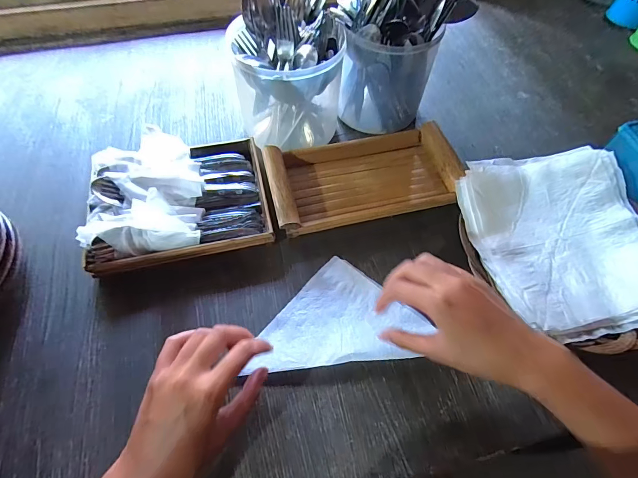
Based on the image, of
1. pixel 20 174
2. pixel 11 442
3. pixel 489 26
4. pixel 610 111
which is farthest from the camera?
pixel 489 26

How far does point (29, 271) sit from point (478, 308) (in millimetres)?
473

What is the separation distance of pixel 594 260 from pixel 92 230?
555mm

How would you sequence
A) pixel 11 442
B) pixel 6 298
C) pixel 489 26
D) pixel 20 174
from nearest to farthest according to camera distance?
pixel 11 442 → pixel 6 298 → pixel 20 174 → pixel 489 26

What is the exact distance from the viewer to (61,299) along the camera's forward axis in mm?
388

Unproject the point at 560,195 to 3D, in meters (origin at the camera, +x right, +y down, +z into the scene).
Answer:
(0.296, -0.053, 0.430)

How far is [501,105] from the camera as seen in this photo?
1.877 feet

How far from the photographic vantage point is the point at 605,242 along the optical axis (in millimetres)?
404

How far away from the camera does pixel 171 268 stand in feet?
1.31

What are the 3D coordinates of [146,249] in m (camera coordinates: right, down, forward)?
(-0.192, 0.011, 0.391)

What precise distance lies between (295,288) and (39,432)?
26.9cm

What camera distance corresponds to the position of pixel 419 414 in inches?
13.22

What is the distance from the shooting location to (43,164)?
48.5 cm

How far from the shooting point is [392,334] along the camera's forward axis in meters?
0.33

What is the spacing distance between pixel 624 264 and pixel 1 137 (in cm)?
82.4

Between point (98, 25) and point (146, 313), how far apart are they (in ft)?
1.92

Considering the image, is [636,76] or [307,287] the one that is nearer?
[307,287]

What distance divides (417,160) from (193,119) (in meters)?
0.35

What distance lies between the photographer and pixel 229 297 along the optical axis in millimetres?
393

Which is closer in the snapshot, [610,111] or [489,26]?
[610,111]

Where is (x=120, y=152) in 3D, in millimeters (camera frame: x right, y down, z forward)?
(-241, -105, 427)

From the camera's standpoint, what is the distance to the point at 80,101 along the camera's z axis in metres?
0.56

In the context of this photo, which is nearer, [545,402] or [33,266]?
[545,402]
